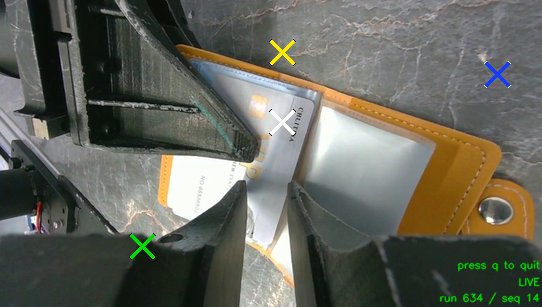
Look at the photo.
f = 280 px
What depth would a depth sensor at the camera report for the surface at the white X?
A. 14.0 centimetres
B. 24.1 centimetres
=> A
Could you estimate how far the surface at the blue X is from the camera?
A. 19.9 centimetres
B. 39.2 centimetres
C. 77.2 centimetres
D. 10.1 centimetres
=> D
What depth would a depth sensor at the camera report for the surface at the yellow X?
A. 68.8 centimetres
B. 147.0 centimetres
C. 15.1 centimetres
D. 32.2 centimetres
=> C
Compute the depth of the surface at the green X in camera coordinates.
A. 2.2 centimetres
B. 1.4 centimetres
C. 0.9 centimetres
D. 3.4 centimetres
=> D
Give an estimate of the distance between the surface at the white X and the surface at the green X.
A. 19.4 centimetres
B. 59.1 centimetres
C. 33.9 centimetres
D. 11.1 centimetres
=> D
